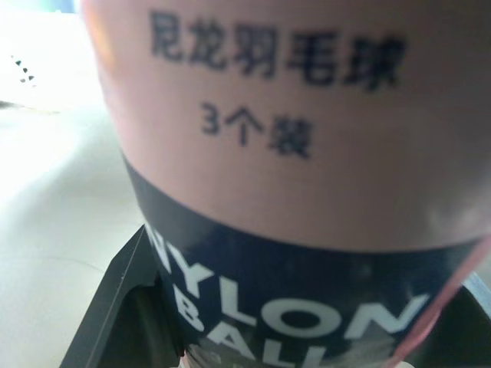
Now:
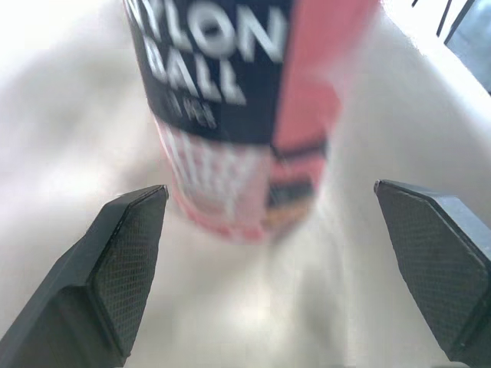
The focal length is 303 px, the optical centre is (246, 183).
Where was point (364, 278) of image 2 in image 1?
out of view
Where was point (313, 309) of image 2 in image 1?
out of view
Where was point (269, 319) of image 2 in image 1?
out of view
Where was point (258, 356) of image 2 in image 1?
out of view
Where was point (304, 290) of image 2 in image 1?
out of view
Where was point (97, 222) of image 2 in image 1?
on the gripper
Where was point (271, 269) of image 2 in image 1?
out of view
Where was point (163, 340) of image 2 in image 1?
out of view
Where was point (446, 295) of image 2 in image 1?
on the gripper
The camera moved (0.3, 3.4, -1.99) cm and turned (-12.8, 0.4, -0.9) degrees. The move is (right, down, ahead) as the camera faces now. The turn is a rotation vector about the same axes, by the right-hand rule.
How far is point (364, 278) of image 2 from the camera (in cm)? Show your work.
In image 1: out of view, so can't triangulate
Depth ≈ 10.9 cm
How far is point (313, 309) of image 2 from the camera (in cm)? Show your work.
In image 1: out of view, so can't triangulate
Depth ≈ 10.2 cm
